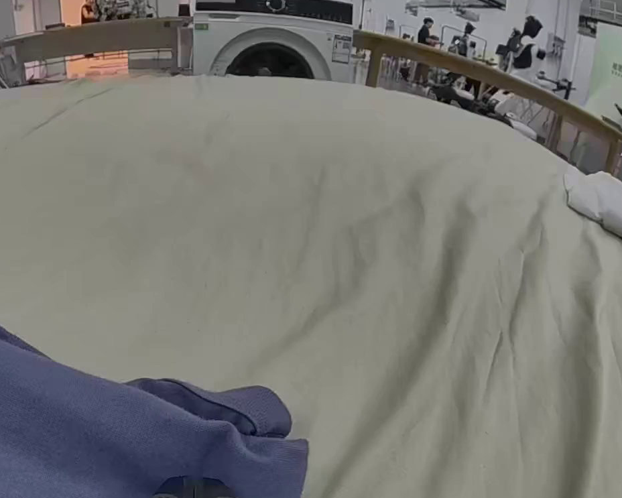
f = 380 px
What distance is the point at (283, 247) from the camera at? Give it in inches. Answer: 9.1 inches.
In this image, which is closer: the point at (433, 150) or the point at (66, 53)? Answer: The point at (433, 150).
Estimate the distance that separates the point at (433, 150) and the point at (66, 53). Give it in inches. Answer: 62.9 inches.
Compute the depth of the point at (202, 317) in camera coordinates. Give it in inches. Answer: 6.8 inches.
Estimate the distance between the camera and the point at (386, 429). Give it in inches. Answer: 5.5 inches.
How far into the scene is the point at (27, 196), counting from the camera? Give it in inches. Answer: 9.3 inches.
Length of the straight line joining the point at (283, 247) and the point at (27, 196)? Give it in inches. Answer: 8.0 inches.
